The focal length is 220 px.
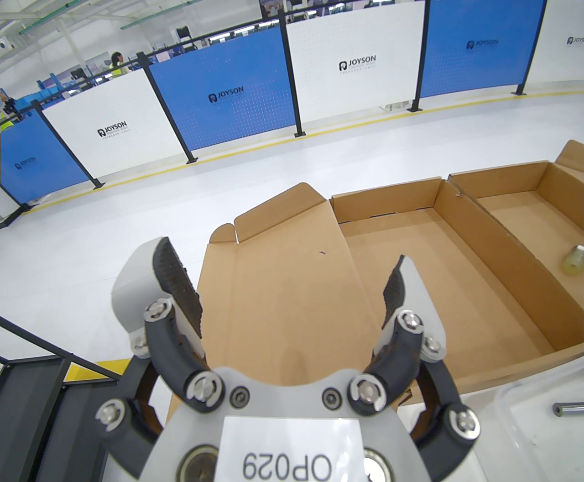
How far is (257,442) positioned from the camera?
49mm

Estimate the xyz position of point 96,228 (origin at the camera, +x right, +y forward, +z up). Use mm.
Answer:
(-1779, 1997, 152)

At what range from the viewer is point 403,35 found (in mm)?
2040

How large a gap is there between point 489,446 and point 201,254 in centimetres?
152.7

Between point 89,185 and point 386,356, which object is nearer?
point 386,356

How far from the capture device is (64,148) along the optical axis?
7.817ft

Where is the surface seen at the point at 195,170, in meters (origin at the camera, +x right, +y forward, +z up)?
(-1.006, 2.464, 0.843)

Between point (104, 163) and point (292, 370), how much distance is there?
135.56 inches

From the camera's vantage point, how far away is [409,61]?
7.282 ft

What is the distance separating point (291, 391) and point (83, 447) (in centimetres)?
99.6

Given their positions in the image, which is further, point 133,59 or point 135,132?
point 135,132

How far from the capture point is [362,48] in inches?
84.25

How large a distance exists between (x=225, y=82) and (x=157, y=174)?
1302 mm

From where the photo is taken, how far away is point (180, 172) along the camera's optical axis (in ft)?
8.194

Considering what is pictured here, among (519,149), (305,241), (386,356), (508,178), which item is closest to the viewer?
(386,356)

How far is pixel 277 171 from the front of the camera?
210.8 centimetres

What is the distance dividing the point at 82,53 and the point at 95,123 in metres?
2.028

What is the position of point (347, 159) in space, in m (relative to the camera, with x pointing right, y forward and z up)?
(0.601, 2.034, 0.796)

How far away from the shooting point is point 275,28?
80.65 inches

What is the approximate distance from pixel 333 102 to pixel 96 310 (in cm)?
300.6

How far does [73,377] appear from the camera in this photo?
1.011 m

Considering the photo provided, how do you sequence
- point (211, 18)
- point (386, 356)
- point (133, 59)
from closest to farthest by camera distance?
point (386, 356) → point (133, 59) → point (211, 18)

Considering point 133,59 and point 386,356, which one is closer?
point 386,356
